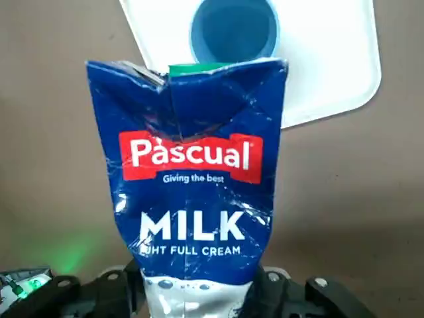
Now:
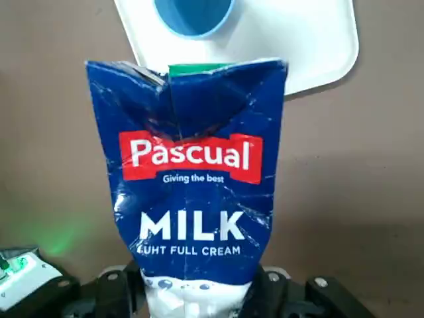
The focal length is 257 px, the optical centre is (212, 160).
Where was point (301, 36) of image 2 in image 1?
[324, 64]
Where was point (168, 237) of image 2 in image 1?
moved
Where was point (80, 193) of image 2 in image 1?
[93, 215]
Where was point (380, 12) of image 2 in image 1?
[402, 42]
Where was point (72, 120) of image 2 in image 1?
[82, 144]
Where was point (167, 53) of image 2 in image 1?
hidden
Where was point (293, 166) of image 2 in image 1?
[312, 185]
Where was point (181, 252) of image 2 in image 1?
moved
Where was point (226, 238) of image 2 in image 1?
moved
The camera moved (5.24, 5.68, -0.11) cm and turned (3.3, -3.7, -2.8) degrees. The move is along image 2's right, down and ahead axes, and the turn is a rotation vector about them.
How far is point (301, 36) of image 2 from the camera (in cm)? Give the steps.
Same point in image 1: (324, 64)
Lens distortion: small
With the camera's turn undone = (324, 64) rotated by (-3.3, 3.7, 2.8) degrees = (346, 84)
Parallax in y = 84 - 36 = 48 px
Pixels from centre = 84 - 160 = -76 px
Depth = (focal length * move down - pixels from centre * move ahead) / parallax = (257 * 5.68 - (-76) * (-0.11)) / 48 = (1459.76 - 8.36) / 48 = 1451.4 / 48 = 30.2 cm
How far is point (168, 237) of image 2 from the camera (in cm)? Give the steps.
Same point in image 1: it moved, so can't triangulate
Depth by eye: about 8.8 cm
